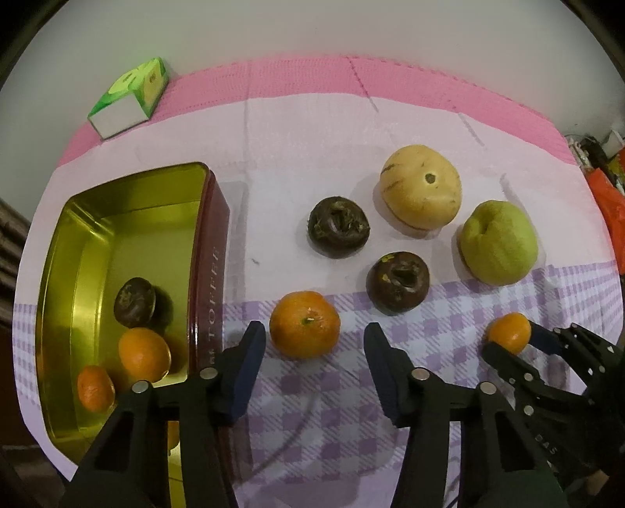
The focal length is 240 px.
Query: distance from the pale yellow fruit at column 421, row 186 to the gold-lined toffee tin at column 206, row 250?
Result: 14.7 centimetres
Query: distance from the green fruit at column 498, row 242 to the point at column 170, row 342?
Result: 24.2 centimetres
Query: distance from the round orange at column 305, row 324 to the point at column 508, row 218?
Result: 15.4 centimetres
Query: distance from the point at column 361, row 324 to the point at column 225, row 278?
Result: 10.1 centimetres
Query: distance from the point at column 177, row 274 to the point at column 156, row 159?
Result: 14.8 centimetres
